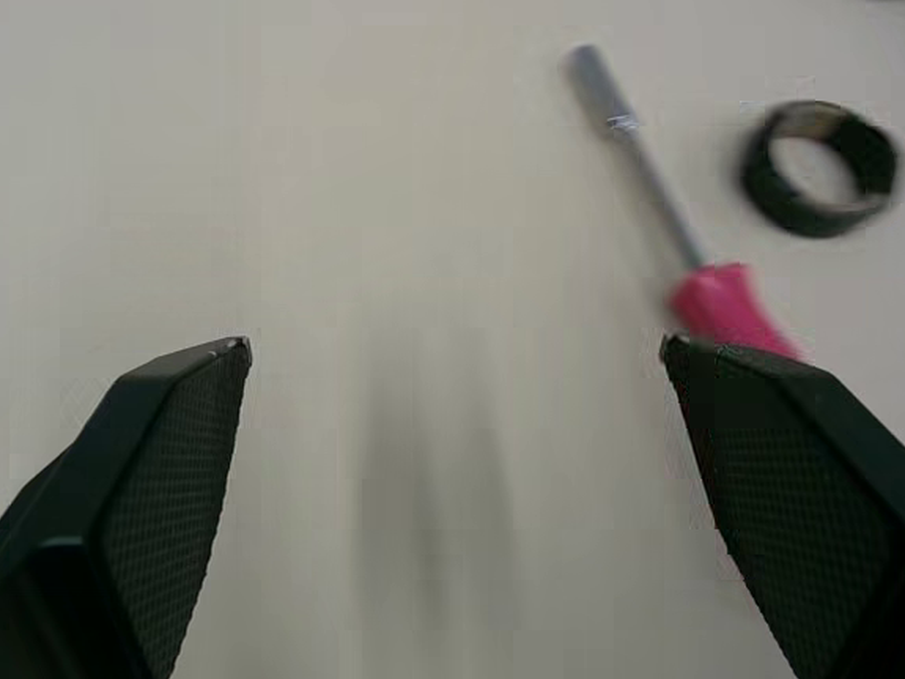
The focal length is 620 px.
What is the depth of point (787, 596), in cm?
7.0
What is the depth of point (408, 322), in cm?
18.0
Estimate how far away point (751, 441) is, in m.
0.077
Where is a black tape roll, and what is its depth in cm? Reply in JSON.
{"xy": [864, 148], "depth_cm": 18.7}
